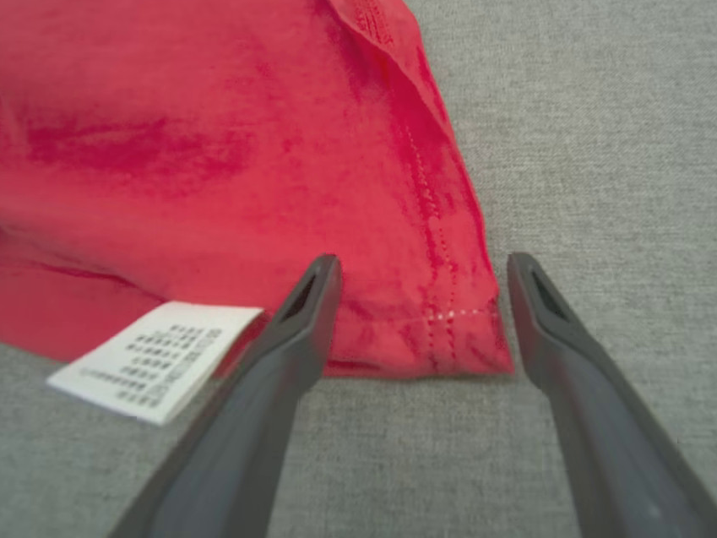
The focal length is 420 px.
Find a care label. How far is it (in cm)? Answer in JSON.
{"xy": [138, 376], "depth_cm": 7.6}
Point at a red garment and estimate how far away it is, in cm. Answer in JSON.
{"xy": [157, 118], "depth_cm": 12.9}
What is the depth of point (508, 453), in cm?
9.2
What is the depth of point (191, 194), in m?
0.13
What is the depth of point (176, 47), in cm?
14.3
